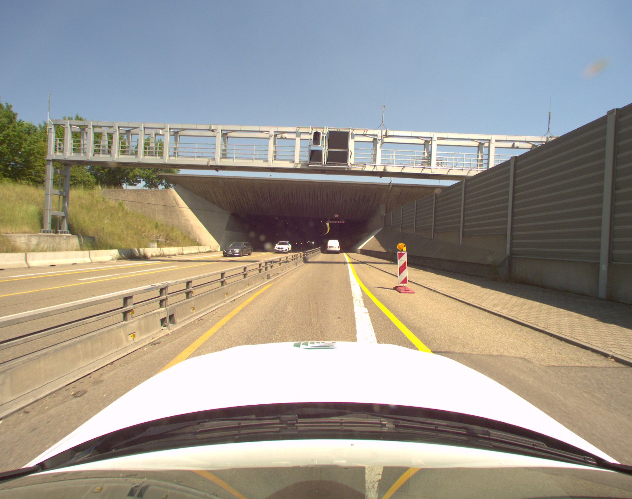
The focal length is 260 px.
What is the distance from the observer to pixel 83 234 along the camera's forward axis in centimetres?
2154

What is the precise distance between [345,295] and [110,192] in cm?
3388

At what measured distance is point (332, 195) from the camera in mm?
36537

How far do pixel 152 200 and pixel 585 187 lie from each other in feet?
126

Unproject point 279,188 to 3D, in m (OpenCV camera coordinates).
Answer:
(-5.04, -8.21, 35.93)

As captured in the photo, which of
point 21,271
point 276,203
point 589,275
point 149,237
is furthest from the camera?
point 276,203

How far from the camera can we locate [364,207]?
38209mm

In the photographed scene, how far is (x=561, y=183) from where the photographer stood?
9.29 m

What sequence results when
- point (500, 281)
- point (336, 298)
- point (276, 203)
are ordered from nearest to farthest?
point (336, 298), point (500, 281), point (276, 203)

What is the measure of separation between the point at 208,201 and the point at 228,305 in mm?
36085

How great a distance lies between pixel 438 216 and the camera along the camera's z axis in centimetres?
1917

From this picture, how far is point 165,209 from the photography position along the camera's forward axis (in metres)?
33.9

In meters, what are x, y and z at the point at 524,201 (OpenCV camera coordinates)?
(8.59, -1.97, 11.01)

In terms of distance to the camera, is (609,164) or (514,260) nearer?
(609,164)

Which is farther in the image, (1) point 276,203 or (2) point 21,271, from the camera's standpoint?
(1) point 276,203

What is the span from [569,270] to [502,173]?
5.56 m

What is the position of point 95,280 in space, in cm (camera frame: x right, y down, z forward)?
(-882, 120, 1047)

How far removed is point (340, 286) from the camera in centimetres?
951

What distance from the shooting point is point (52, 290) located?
26.7 ft

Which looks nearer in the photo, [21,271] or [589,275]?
[589,275]

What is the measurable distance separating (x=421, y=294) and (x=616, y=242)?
17.7 ft

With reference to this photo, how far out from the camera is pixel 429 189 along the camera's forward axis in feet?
114

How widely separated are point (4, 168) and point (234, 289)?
2676cm
